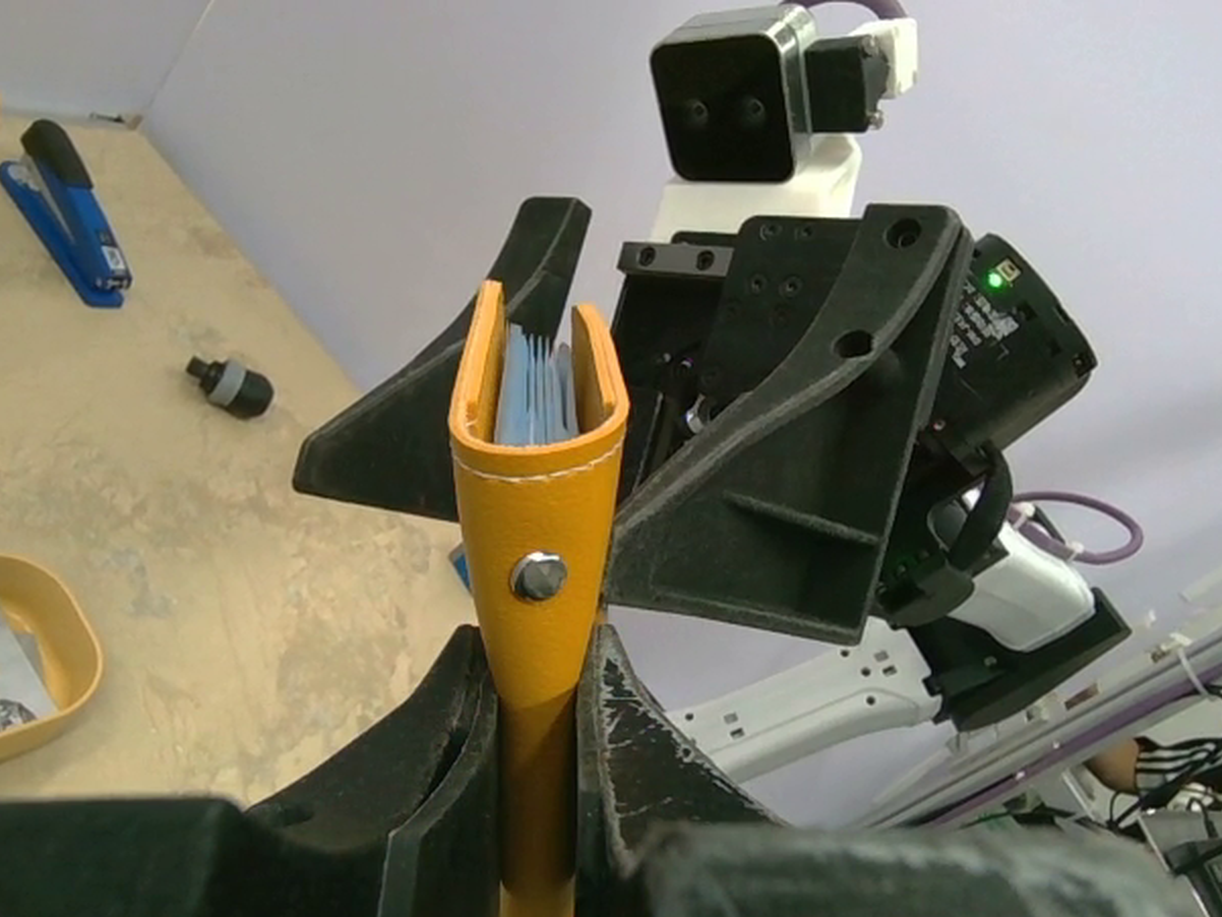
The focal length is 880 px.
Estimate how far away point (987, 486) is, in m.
0.337
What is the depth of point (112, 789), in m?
0.476
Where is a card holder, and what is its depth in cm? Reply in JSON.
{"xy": [533, 493], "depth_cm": 9.6}
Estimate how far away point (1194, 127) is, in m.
0.656
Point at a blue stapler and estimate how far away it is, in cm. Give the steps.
Location: (49, 184)
Edge pixels: (20, 138), (123, 292)
Span in pixels = √((123 − 20)² + (292 − 138)²) = 185 px
Actual span ≈ 14.6 cm
Depth = focal length × actual span ÷ span in pixels = 880 × 14.6 ÷ 185 = 69.4 cm
